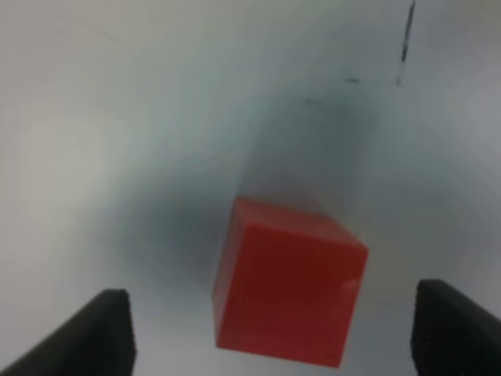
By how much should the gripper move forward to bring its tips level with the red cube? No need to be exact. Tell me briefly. The along-axis distance from the fingertips to the red cube works out to 2 centimeters.
